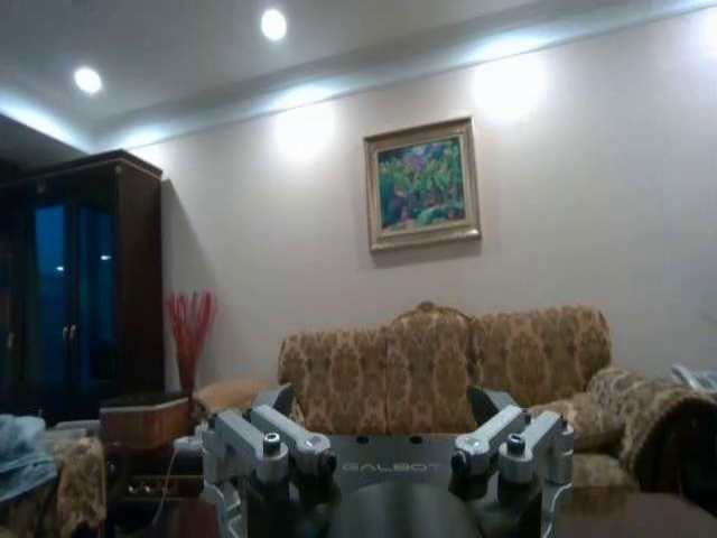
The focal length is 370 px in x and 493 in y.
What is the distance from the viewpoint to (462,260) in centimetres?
262.3

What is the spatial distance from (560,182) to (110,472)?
9.489ft

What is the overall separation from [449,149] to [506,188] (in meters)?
0.46

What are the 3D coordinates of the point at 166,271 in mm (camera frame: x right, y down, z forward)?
(-1688, -22, 3127)

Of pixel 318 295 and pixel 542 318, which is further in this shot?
pixel 318 295

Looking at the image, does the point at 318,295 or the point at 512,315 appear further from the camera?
the point at 318,295

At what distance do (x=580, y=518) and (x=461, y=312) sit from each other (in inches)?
55.22

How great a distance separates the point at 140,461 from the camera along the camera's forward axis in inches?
82.19

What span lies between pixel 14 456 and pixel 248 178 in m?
2.03

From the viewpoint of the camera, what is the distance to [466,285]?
8.534ft

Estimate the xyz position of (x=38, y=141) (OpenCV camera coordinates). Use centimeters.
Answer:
(-273.2, -84.5, 304.9)

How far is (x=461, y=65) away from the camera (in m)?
2.72

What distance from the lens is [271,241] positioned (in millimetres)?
2942

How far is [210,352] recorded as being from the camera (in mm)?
2974

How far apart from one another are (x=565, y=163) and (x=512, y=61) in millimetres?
679

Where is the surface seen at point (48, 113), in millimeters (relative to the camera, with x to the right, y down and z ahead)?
(-2605, -1007, 3001)

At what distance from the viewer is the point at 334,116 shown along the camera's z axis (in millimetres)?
2907

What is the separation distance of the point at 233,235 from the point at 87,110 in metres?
1.59

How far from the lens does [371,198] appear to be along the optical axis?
2783 mm

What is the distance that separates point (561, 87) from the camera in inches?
100.75

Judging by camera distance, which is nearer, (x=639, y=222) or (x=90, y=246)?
(x=639, y=222)
